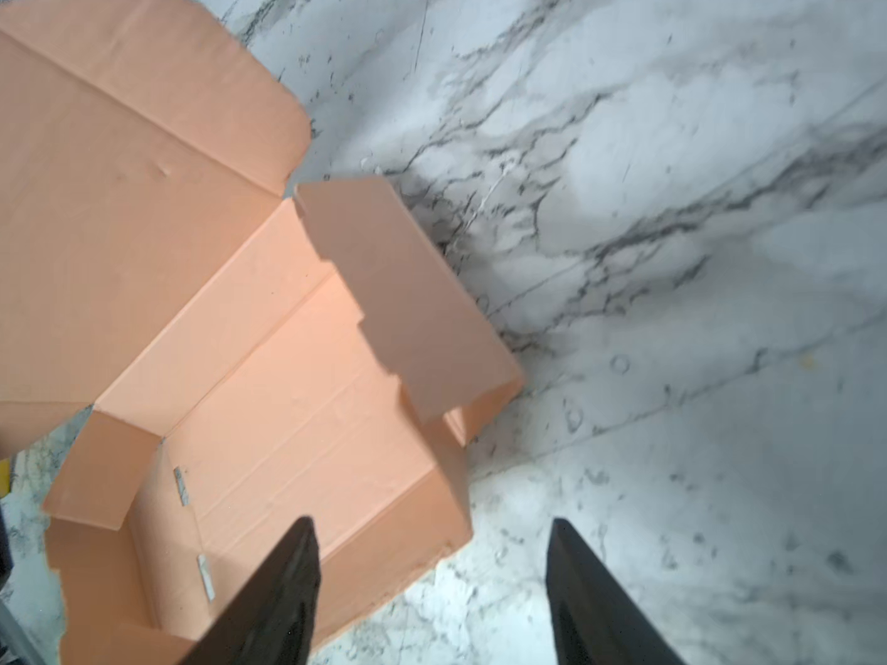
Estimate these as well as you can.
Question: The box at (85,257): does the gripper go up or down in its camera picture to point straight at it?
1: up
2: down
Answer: 1

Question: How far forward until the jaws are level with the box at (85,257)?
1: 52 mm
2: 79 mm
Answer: 2

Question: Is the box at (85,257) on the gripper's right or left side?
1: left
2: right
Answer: 1

